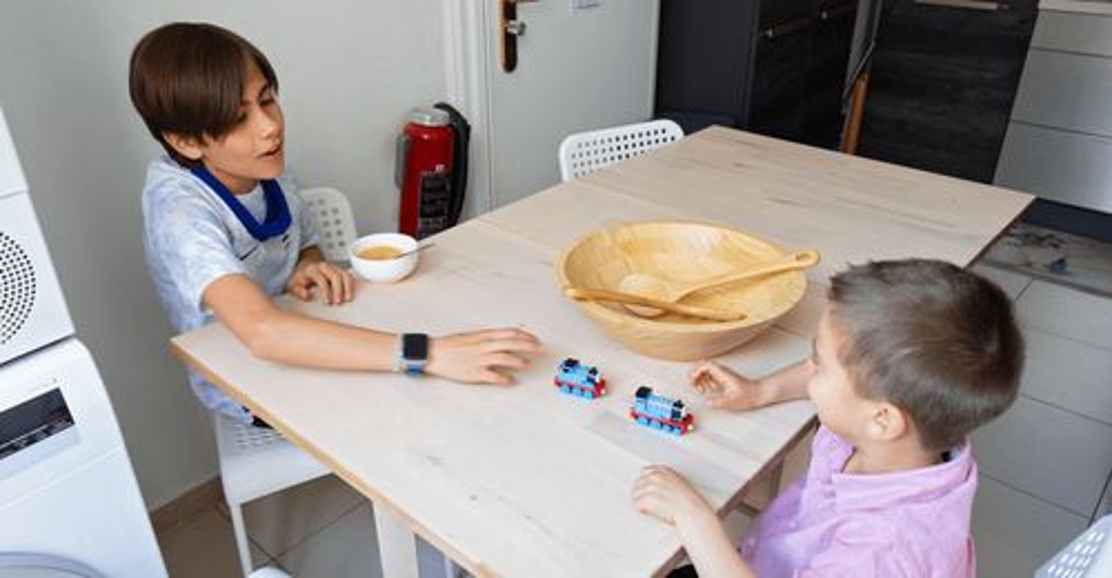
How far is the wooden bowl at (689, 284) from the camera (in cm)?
122.6
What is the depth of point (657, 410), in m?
0.969
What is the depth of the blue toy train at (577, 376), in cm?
102.6
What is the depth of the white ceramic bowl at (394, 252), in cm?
127.6
